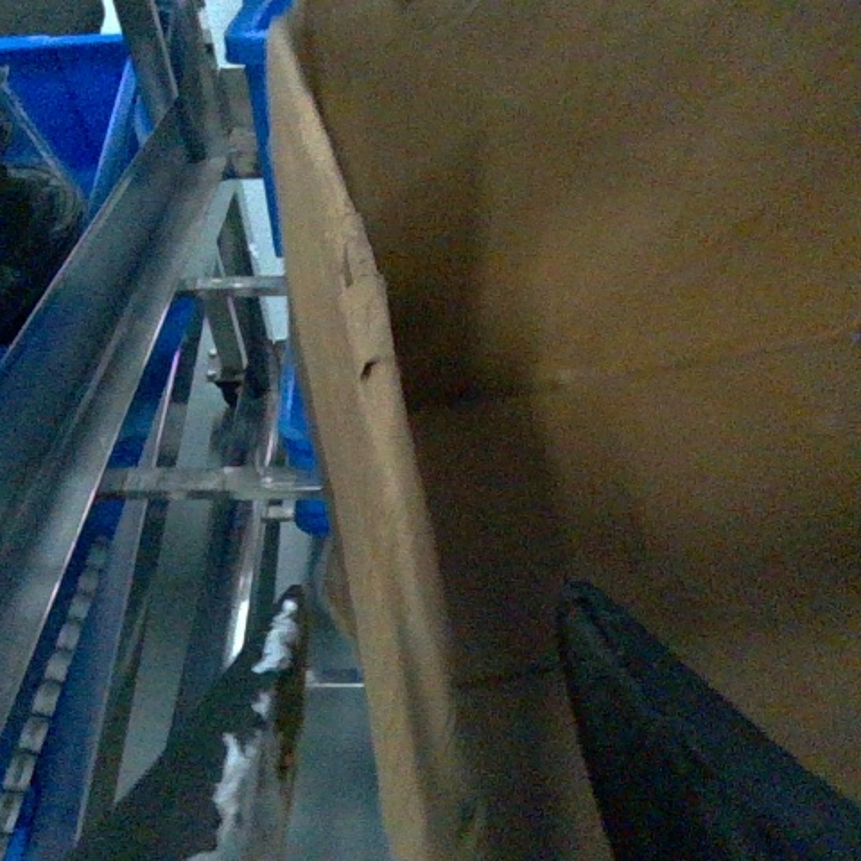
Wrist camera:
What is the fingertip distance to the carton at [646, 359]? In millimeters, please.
321 millimeters, roughly.
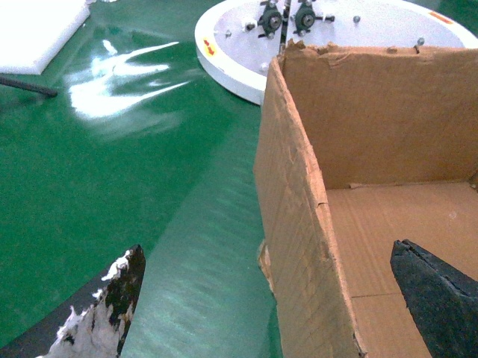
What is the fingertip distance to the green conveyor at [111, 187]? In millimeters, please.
372 millimeters, roughly.
